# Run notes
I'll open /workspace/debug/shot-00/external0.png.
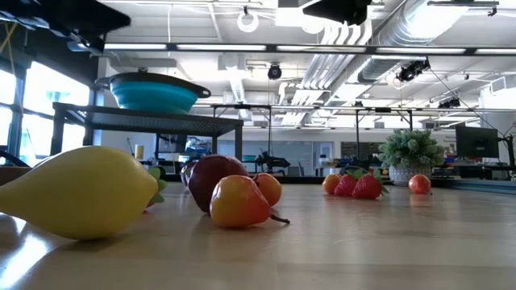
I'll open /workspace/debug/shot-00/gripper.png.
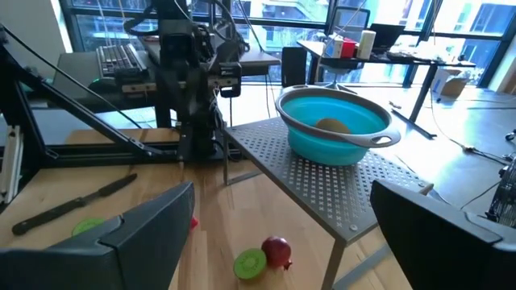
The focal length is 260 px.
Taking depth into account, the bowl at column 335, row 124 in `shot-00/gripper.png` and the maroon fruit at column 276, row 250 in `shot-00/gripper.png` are 9.2 inches apart.
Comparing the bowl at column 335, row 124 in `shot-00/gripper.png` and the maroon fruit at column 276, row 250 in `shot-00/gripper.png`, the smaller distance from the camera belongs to the maroon fruit.
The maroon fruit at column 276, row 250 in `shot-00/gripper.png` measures 1.6 inches across.
